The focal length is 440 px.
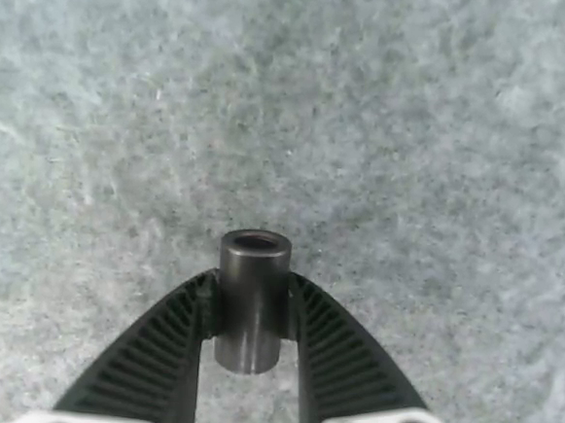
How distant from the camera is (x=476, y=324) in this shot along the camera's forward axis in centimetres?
13.3

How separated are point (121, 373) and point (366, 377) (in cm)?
4.8

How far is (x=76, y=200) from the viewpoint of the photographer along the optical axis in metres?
0.132

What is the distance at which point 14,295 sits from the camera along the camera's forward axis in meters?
0.140

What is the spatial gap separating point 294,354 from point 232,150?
0.066 m

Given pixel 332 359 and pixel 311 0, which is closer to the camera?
pixel 332 359

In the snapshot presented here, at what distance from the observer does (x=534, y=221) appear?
12.6 centimetres

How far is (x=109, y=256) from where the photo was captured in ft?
0.443

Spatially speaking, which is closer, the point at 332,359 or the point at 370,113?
the point at 332,359

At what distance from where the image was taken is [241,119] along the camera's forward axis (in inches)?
4.91

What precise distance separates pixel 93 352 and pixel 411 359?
10.1 cm

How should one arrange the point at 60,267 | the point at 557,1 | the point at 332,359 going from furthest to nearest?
the point at 60,267 → the point at 557,1 → the point at 332,359

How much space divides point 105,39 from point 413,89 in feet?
0.283

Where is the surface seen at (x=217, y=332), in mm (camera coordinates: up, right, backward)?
(-32, -17, -116)

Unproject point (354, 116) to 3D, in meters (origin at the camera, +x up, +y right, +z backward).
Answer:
(0.027, 0.020, -0.123)

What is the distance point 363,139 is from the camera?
0.124m

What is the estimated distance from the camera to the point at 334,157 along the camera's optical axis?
0.412 feet

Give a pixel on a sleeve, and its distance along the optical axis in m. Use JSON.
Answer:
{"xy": [252, 296], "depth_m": 0.111}
